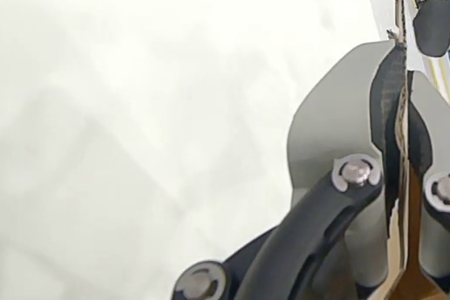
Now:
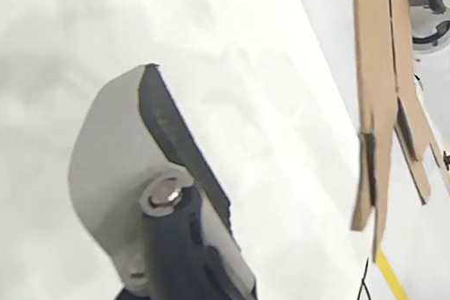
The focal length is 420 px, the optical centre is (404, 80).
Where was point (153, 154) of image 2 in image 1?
moved
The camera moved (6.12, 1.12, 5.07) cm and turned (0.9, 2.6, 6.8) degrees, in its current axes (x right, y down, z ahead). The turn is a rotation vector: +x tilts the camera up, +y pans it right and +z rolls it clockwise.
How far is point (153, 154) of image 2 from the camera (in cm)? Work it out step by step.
Match in image 1: it moved, so can't triangulate
Depth by eye ≈ 8.6 cm
